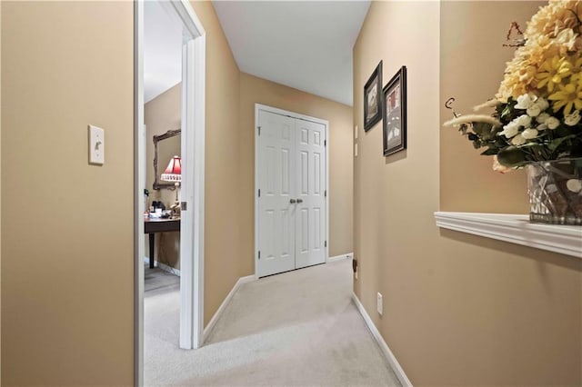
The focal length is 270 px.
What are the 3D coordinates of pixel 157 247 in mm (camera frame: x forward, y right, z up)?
(3676, -1837, -746)

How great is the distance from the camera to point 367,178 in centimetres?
209

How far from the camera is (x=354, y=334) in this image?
1.88 metres

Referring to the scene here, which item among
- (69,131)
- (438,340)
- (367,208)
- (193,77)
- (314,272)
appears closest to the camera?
(69,131)

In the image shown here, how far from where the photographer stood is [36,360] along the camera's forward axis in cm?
63

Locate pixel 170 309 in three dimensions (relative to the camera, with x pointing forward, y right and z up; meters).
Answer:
(2.33, -1.05, -1.01)

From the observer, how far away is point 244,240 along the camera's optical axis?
10.0 ft

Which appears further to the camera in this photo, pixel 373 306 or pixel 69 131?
pixel 373 306

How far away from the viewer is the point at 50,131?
2.16 ft

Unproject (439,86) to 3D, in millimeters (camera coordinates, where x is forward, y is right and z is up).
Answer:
(1075, 600, 431)

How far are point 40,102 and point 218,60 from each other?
1.79 meters

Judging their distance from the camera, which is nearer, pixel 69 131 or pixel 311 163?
pixel 69 131

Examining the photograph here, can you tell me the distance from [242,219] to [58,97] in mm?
2429

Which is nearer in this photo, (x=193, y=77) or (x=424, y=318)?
(x=424, y=318)

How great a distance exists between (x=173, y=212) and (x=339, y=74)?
104 inches

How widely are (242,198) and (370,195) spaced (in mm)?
1543

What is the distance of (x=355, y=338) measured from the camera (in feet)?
6.00

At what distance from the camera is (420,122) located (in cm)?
125

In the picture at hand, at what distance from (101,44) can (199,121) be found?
0.92m

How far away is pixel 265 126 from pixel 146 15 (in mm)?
1538

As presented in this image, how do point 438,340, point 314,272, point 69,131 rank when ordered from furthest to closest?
point 314,272, point 438,340, point 69,131

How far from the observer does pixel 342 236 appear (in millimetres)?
4102

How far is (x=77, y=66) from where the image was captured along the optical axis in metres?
0.74
